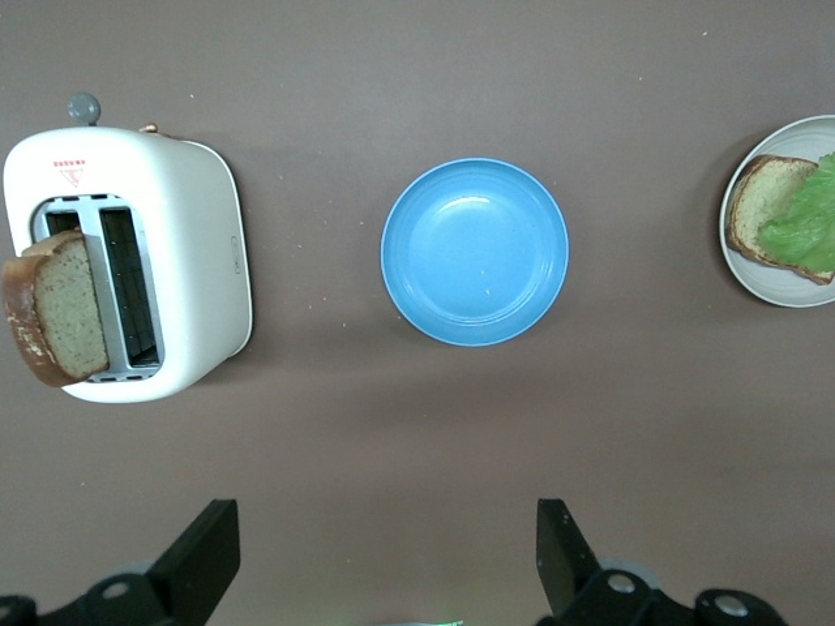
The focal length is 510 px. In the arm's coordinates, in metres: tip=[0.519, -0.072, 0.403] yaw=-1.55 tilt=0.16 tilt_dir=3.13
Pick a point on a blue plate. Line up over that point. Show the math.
Blue plate: at (474, 251)
Spot straight below the gripper: (413, 284)
Offset right in the picture ≈ 0.066 m
Offset up in the picture ≈ 0.035 m
Picture right, in the arm's axes = (cos(yaw), sin(yaw)) = (cos(-1.55), sin(-1.55)) = (0.021, -1.000)
Picture up, in the arm's axes = (-sin(yaw), cos(yaw)) = (1.000, 0.021)
Move = offset right × picture right + offset up × picture up = 0.066 × (0.021, -1.000) + 0.035 × (1.000, 0.021) = (0.036, -0.065) m
Goal = tip + move = (0.519, -0.072) + (0.036, -0.065) = (0.555, -0.137) m
Distance to move = √(0.036² + (-0.065)²) = 0.074 m
Lined up before the move (within 0.02 m)? 0.074 ≥ 0.02, so no
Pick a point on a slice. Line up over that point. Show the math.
Slice: at (50, 303)
Spot straight below the gripper: (413, 284)
Offset right in the picture ≈ -0.247 m
Offset up in the picture ≈ 0.031 m (measured parallel to the ground, though from here the point appears below the landing spot)
Picture right, in the arm's axes = (cos(yaw), sin(yaw)) = (cos(-1.55), sin(-1.55)) = (0.021, -1.000)
Picture up, in the arm's axes = (-sin(yaw), cos(yaw)) = (1.000, 0.021)
Move = offset right × picture right + offset up × picture up = -0.247 × (0.021, -1.000) + 0.031 × (1.000, 0.021) = (0.026, 0.248) m
Goal = tip + move = (0.519, -0.072) + (0.026, 0.248) = (0.545, 0.176) m
Distance to move = √(0.026² + 0.248²) = 0.249 m
Lined up before the move (within 0.02 m)? 0.249 ≥ 0.02, so no
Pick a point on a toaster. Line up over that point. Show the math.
Toaster: at (149, 196)
Spot straight below the gripper: (413, 284)
Offset right in the picture ≈ -0.197 m
Offset up in the picture ≈ 0.101 m
Picture right, in the arm's axes = (cos(yaw), sin(yaw)) = (cos(-1.55), sin(-1.55)) = (0.021, -1.000)
Picture up, in the arm's axes = (-sin(yaw), cos(yaw)) = (1.000, 0.021)
Move = offset right × picture right + offset up × picture up = -0.197 × (0.021, -1.000) + 0.101 × (1.000, 0.021) = (0.097, 0.199) m
Goal = tip + move = (0.519, -0.072) + (0.097, 0.199) = (0.616, 0.127) m
Distance to move = √(0.097² + 0.199²) = 0.221 m
Lined up before the move (within 0.02 m)? 0.221 ≥ 0.02, so no
